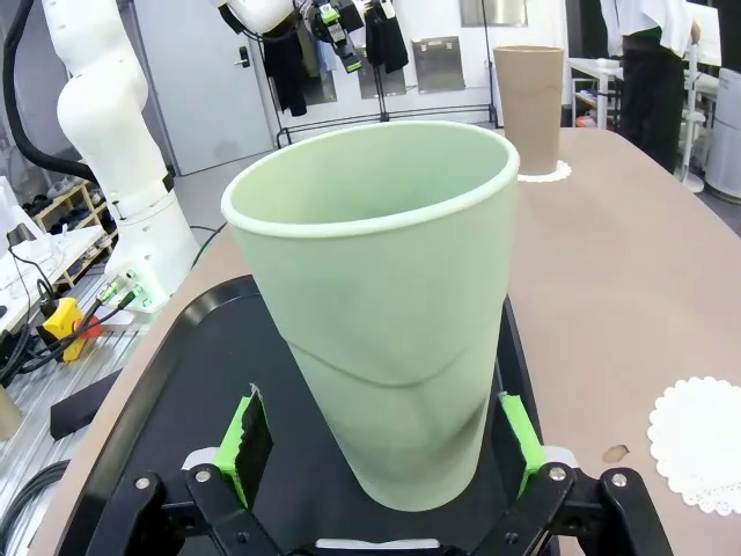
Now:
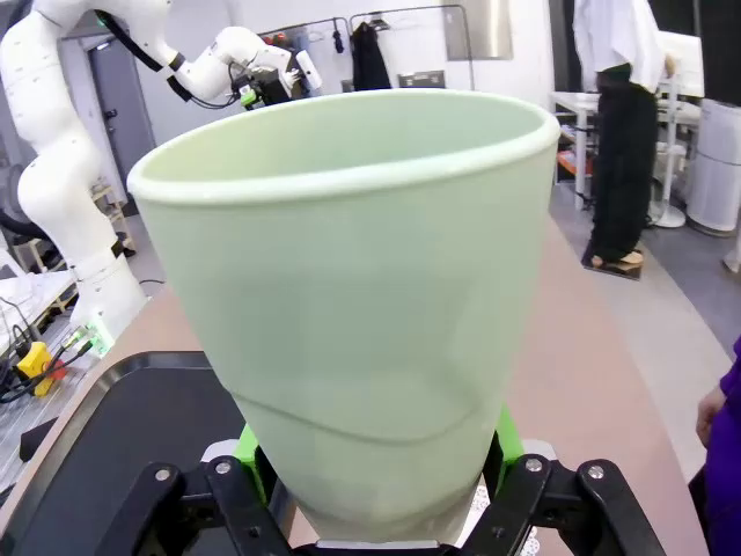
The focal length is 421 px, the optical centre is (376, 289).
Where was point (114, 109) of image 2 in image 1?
hidden
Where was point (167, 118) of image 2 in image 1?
[173, 88]
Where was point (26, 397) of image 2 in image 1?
[51, 364]
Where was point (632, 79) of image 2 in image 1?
[662, 42]
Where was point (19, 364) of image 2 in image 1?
[45, 323]
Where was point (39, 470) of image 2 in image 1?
[107, 441]
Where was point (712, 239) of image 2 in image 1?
[731, 205]
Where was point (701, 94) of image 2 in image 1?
[719, 63]
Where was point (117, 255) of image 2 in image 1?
[169, 189]
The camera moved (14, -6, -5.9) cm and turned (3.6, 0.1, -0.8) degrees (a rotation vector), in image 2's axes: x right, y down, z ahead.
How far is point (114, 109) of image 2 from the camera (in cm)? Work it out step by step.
In image 1: hidden, so can't triangulate
Estimated depth ≈ 359.3 cm
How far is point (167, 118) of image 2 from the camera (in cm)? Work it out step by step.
In image 1: (173, 88)
Lens distortion: too large to triangulate
Estimated depth ≈ 359.6 cm
